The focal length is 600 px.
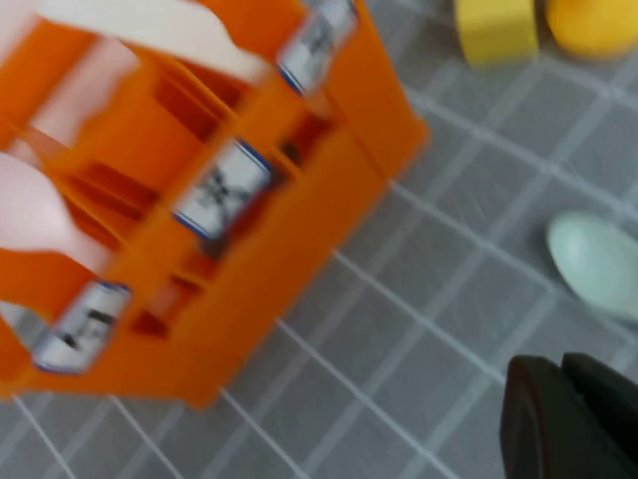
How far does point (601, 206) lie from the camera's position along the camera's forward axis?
11.64 inches

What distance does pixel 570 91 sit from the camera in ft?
1.067

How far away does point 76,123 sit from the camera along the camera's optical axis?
329mm

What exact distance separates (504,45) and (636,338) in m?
0.173

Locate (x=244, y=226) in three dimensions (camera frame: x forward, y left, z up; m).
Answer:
(0.279, 0.033, 0.010)

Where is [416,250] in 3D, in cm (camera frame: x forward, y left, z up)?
(32.5, -5.5, -0.2)

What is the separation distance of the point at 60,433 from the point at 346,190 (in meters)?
0.230

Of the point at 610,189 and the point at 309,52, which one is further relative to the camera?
the point at 610,189

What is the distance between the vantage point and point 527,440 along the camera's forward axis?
0.313 feet

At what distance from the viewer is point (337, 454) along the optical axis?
30.5cm

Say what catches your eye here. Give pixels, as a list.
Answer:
- holder (200, 190)

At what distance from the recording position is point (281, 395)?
1.068 feet

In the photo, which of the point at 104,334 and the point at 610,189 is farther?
the point at 610,189

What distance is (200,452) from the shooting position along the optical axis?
33.2 centimetres

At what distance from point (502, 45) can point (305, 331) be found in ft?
0.638

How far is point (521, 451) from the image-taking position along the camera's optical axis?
0.100 metres

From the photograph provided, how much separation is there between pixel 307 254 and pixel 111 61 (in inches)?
5.83

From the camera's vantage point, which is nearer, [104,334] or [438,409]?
[104,334]
